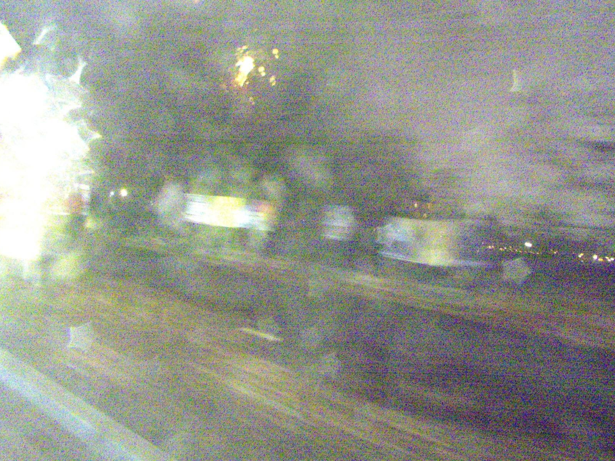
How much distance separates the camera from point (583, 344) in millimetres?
5726

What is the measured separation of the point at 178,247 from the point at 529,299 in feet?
31.5

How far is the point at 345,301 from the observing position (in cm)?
738

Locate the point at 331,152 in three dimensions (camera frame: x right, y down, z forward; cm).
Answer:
(21, -63, 319)

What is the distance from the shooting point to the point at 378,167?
30.7ft

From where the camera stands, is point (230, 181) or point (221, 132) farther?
point (230, 181)

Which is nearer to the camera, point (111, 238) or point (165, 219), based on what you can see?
point (165, 219)

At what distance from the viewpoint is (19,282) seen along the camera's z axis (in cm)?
613

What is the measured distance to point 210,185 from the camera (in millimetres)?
12513

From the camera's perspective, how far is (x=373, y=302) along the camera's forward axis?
7.56m

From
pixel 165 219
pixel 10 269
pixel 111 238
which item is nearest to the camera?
pixel 10 269

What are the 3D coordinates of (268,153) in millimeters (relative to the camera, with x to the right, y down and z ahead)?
(-1141, -2185, 11355)

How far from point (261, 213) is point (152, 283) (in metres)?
3.75

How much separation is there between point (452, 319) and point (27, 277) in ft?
23.8

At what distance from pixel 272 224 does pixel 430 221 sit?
425 cm

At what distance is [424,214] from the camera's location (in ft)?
26.5

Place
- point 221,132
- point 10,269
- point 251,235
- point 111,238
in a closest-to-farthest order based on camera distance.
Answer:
point 221,132 → point 10,269 → point 251,235 → point 111,238

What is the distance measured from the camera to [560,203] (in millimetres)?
6971

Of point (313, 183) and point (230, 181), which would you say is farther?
point (230, 181)

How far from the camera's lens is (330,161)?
3.17 m

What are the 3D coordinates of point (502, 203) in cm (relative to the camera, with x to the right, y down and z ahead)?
(399, -53, 765)

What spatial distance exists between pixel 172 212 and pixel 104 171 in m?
3.78

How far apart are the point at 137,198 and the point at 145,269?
18.8ft
